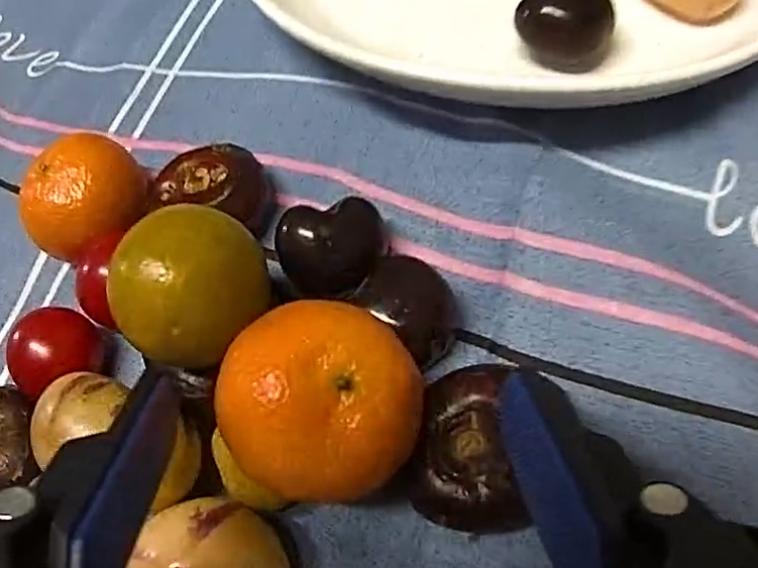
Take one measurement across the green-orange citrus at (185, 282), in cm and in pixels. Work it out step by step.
Real size ≈ 3.8 cm
Opposite edges: (129, 342), (241, 223)
Size in the image = √((241 - 129)² + (342 - 223)²) = 163 px
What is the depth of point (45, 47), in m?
0.299
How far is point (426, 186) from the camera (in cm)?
19.7
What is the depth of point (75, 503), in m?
0.072
